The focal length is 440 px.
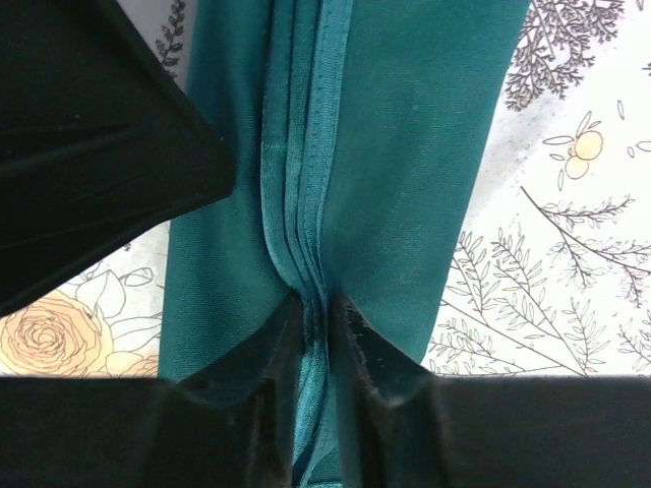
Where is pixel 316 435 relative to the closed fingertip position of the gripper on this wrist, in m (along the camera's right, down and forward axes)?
(0.000, 0.048, 0.006)

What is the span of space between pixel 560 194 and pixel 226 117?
11.4 centimetres

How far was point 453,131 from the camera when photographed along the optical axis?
0.441 feet

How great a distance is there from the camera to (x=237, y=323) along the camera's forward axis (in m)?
0.144

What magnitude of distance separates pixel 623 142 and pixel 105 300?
18.1 cm

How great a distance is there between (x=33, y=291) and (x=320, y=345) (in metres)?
0.091

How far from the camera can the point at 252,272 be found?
139 millimetres

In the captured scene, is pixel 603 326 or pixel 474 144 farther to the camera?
pixel 603 326

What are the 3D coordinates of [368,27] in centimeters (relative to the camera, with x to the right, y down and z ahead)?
(1.2, -6.0, 12.2)

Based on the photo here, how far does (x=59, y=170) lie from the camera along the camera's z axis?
78mm

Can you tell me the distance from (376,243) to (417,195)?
0.020m

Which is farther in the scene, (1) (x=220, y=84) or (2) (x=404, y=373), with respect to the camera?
(1) (x=220, y=84)

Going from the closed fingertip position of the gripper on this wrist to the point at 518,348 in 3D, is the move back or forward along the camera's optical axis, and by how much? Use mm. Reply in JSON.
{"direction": "forward", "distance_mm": 25}

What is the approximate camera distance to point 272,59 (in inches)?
4.68

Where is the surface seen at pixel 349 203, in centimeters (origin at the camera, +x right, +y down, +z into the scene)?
(0.7, -1.2, 13.8)

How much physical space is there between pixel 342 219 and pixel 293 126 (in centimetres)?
3.2

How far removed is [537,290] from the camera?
16.5 centimetres

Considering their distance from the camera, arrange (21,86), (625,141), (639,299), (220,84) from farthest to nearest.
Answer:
(639,299)
(625,141)
(220,84)
(21,86)

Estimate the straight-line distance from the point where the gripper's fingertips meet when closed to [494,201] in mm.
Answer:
69

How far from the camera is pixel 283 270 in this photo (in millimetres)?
138

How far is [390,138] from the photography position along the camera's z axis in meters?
0.133

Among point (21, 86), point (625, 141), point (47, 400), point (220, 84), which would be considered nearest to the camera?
point (47, 400)

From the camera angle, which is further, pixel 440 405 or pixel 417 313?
pixel 417 313

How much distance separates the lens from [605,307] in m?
0.172

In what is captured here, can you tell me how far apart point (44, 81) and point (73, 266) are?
3.3 centimetres

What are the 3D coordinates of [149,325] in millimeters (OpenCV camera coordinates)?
(-61, 28, 150)

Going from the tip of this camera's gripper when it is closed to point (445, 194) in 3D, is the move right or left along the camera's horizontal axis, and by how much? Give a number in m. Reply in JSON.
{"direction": "right", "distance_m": 0.041}
